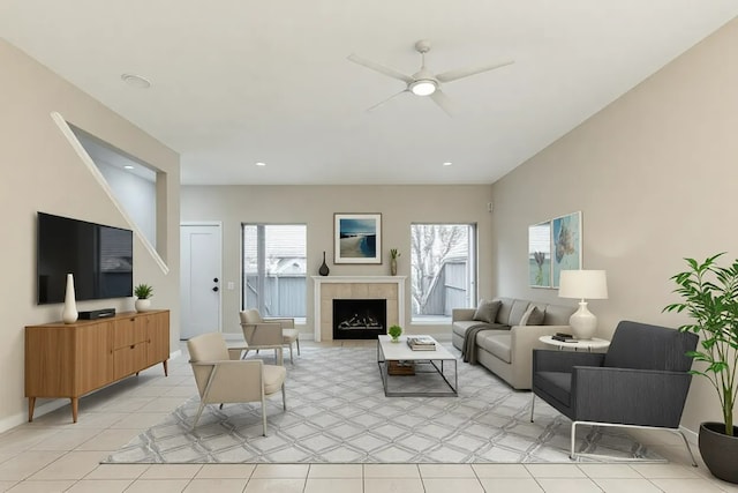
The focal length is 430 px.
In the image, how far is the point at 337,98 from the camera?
161 inches

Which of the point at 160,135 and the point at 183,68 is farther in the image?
the point at 160,135

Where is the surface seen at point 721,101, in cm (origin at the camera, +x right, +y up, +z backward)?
(242, 100, -296)

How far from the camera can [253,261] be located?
8312 mm

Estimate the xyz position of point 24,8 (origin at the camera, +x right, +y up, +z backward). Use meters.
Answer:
(-2.19, 1.51, -2.73)

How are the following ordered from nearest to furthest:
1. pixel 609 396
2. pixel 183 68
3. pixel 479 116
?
pixel 609 396, pixel 183 68, pixel 479 116

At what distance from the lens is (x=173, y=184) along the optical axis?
5.94m

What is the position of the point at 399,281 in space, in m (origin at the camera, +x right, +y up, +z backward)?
(0.56, -0.64, -7.92)

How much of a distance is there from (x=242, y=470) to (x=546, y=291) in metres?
4.40

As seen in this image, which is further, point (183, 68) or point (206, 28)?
point (183, 68)

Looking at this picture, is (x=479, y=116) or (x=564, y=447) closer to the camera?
(x=564, y=447)

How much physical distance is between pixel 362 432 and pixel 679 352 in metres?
2.30

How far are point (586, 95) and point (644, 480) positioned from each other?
3179 mm

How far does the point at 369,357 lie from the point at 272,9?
4764 mm

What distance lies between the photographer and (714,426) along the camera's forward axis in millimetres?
2705

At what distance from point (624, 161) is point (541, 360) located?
2.02m

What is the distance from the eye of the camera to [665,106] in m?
3.46

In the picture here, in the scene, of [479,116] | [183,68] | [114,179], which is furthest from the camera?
[114,179]

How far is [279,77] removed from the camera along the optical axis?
367cm

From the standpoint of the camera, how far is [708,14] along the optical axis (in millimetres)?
2764

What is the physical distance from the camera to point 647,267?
3646 mm

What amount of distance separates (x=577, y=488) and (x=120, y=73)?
449cm

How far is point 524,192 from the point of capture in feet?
21.5
